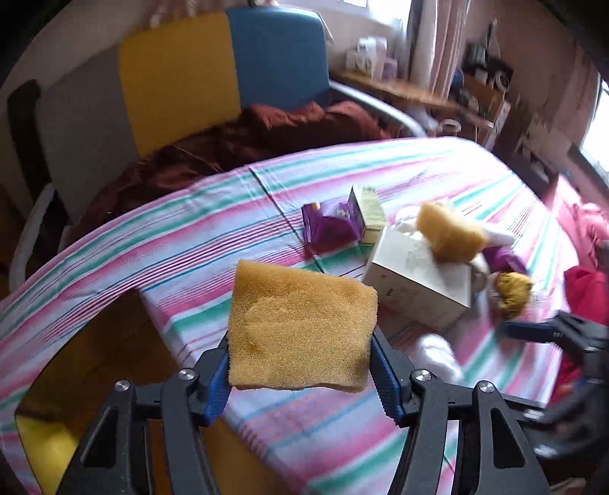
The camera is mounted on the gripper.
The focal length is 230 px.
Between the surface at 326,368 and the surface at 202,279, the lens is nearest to the surface at 326,368.
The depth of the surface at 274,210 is 28.0 centimeters.
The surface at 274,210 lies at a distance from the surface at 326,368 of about 22.3 centimeters.
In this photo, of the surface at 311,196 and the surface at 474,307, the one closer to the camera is the surface at 474,307.
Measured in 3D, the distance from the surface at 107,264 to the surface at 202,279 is 15.3 centimeters.
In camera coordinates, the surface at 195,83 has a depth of 51.3 centimeters.
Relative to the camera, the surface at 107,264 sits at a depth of 22.5 centimeters.
